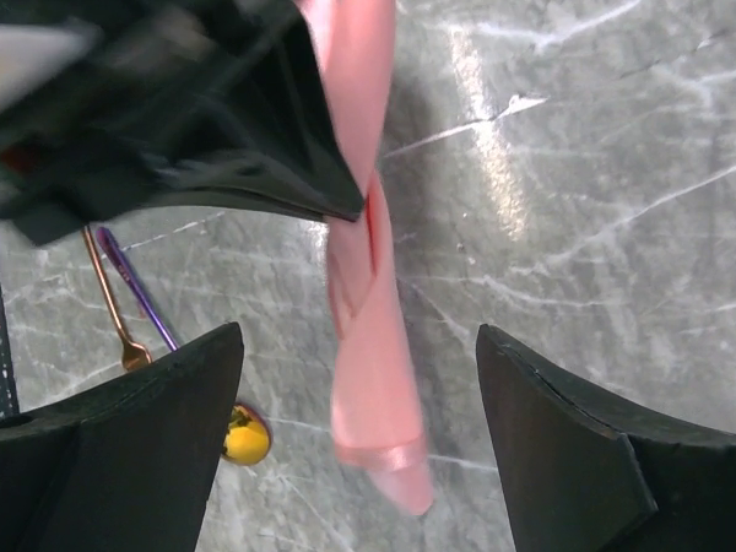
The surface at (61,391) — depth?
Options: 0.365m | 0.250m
0.365m
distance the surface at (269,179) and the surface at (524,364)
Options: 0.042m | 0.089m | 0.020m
0.089m
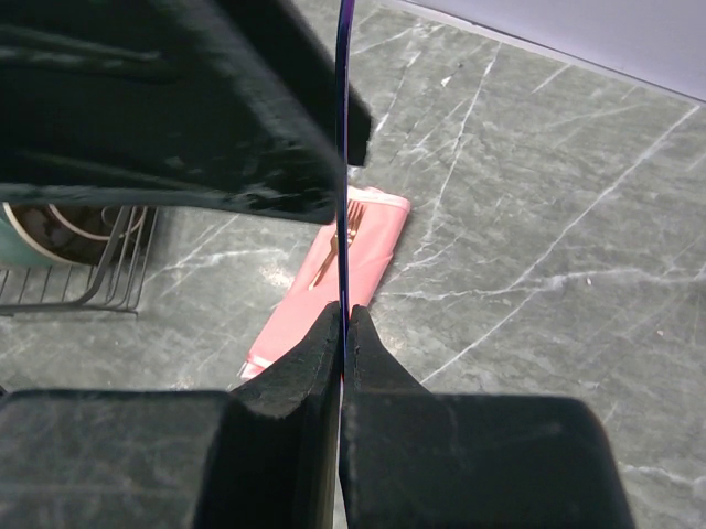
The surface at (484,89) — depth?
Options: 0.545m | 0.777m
0.545m
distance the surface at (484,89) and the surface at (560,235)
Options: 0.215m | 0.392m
0.215m
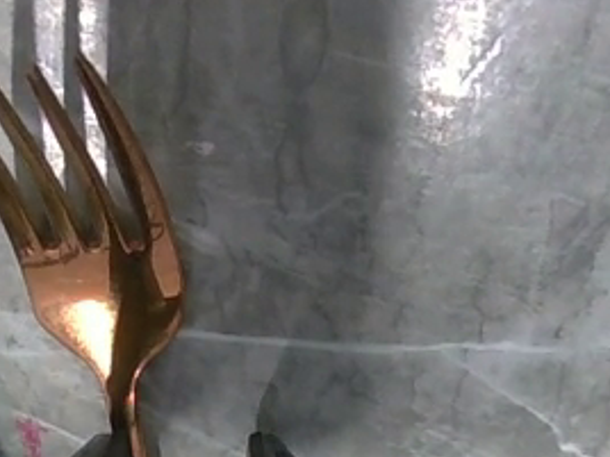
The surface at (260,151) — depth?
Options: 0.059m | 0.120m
0.120m
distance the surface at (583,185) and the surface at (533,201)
0.007m
